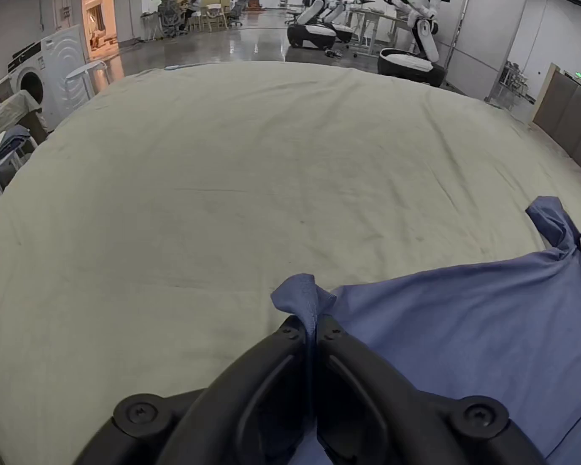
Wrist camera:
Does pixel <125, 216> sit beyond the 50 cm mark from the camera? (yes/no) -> No.
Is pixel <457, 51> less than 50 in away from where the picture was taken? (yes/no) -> No.
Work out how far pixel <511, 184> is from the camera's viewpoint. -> 32.5 cm.
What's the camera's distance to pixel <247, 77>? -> 53.3 cm.
